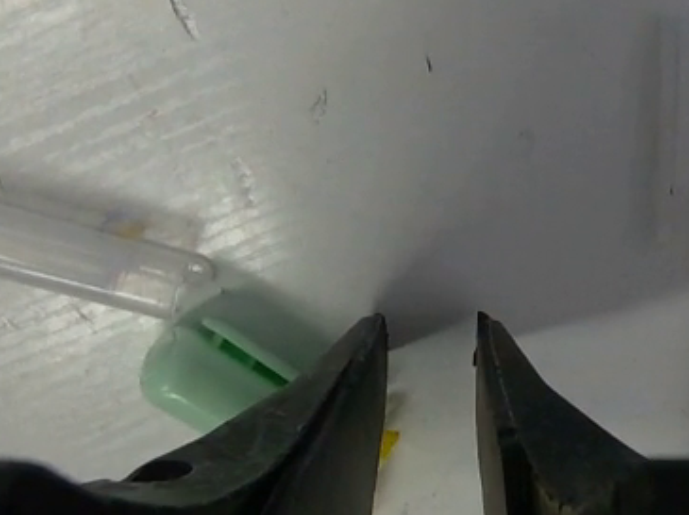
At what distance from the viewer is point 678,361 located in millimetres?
152

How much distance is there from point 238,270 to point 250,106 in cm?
3.2

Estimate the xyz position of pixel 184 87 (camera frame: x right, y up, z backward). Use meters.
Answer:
(-0.027, 0.029, -0.129)

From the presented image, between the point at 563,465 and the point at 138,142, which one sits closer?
the point at 563,465

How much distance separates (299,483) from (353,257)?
6.8 cm

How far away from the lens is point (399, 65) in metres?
0.126

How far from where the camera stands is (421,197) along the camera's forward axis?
0.137 meters

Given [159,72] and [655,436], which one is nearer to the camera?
[159,72]

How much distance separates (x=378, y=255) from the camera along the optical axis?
14.3 centimetres

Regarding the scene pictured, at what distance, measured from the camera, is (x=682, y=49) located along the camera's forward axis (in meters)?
0.122

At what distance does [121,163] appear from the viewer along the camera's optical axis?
13.6 centimetres

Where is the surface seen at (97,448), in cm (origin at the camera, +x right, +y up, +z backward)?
(-5.2, -4.0, -16.7)

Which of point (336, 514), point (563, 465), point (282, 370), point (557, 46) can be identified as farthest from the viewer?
point (282, 370)

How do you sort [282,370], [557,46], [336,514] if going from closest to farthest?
[336,514], [557,46], [282,370]

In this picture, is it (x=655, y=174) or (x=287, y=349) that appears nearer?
(x=655, y=174)

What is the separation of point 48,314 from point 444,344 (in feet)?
0.252

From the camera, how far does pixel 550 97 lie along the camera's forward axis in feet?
0.416

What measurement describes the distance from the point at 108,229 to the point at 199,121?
1.08 inches

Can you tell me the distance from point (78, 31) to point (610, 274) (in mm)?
105

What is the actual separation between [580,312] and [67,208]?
0.099m

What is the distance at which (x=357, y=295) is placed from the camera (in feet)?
0.482

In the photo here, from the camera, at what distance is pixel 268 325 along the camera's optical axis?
0.151 m

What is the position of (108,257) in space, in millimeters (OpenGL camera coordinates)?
(-43, 0, -144)
